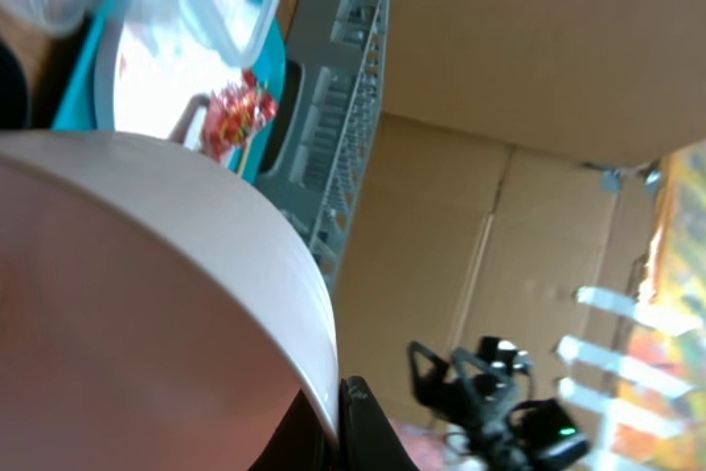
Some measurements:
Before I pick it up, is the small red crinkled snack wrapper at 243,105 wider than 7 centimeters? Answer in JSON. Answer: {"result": false}
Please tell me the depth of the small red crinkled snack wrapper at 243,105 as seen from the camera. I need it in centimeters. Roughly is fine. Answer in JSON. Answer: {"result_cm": 37}
